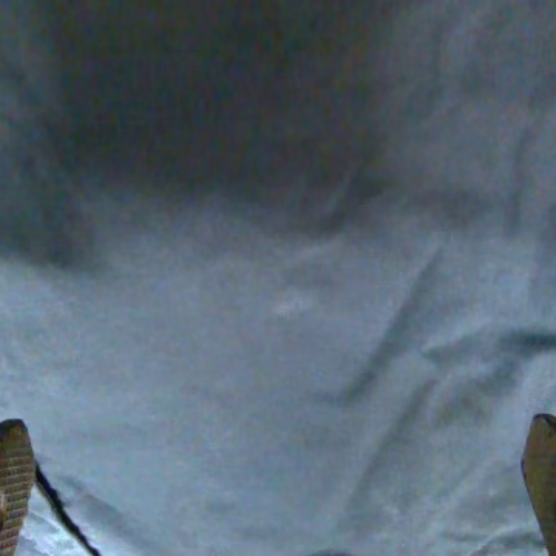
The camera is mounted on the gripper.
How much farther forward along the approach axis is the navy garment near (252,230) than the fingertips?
about 10.8 centimetres

